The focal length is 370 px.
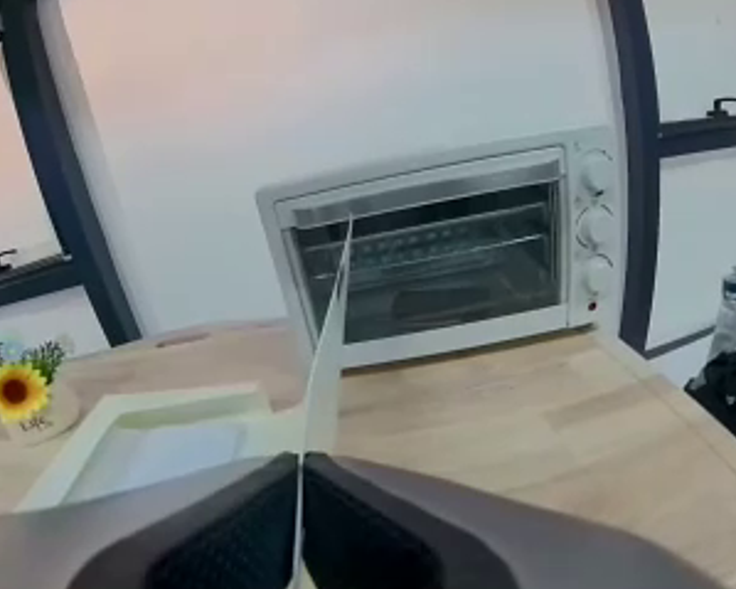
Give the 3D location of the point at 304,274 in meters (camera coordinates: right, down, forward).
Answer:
(-0.073, -0.022, 0.418)

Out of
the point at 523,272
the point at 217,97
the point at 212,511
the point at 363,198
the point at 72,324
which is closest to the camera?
the point at 212,511

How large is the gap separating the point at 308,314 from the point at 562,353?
0.32 m

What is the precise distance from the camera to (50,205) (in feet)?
2.48

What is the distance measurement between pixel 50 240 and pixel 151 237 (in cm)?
35.0

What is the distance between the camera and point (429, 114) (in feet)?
2.94

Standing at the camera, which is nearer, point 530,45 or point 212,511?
point 212,511

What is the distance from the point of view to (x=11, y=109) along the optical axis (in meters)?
0.68

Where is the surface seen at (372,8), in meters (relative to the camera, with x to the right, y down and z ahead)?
(0.035, -0.701, 0.771)

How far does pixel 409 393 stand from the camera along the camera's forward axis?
434mm

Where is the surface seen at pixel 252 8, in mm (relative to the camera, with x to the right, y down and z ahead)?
(-262, -704, 728)

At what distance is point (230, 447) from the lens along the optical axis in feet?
1.28

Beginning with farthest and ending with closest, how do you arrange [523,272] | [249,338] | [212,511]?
[249,338], [523,272], [212,511]

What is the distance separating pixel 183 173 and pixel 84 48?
46.0 centimetres

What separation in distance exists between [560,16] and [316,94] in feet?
2.36

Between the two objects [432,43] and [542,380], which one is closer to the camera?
[542,380]

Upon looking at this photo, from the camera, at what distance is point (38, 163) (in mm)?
705

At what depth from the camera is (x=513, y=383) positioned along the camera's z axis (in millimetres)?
415

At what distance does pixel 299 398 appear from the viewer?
0.47 metres

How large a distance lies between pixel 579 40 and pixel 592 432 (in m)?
1.06

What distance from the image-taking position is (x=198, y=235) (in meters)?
0.94

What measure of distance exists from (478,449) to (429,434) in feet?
0.17

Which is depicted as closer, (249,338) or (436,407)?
(436,407)
